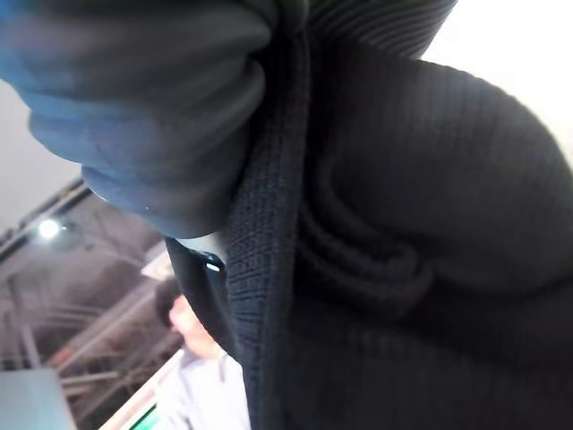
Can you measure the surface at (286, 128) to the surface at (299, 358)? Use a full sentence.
The direct distance between the surface at (286, 128) and the surface at (299, 358) works out to 5.4 centimeters.
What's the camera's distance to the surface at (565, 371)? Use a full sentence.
The estimated depth of the surface at (565, 371) from the camera is 6.4 centimeters.
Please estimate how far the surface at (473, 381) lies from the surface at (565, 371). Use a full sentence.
Between the surface at (473, 381) and the surface at (565, 371), the distance is 2.1 centimeters.
